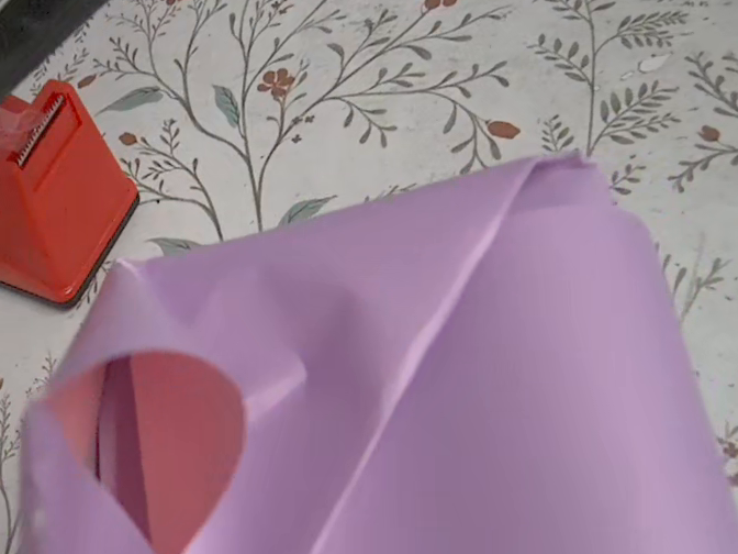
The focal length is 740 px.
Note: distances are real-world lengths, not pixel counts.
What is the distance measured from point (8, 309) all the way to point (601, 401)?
0.242 meters

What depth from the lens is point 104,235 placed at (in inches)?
11.24

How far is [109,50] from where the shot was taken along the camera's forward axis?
0.367 m

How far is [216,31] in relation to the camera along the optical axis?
367 millimetres

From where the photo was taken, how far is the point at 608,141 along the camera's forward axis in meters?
0.314

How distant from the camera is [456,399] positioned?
0.113 m

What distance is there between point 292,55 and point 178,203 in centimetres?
8.5

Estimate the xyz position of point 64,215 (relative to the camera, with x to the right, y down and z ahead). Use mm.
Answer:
(-111, -24, 264)

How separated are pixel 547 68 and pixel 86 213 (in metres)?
0.180

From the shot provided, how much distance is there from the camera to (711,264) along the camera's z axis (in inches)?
11.12

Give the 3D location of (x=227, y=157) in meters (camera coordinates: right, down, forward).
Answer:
(-0.059, -0.047, 0.321)

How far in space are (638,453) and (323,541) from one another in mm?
42

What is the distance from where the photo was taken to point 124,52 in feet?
1.197

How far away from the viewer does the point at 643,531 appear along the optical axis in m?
0.112
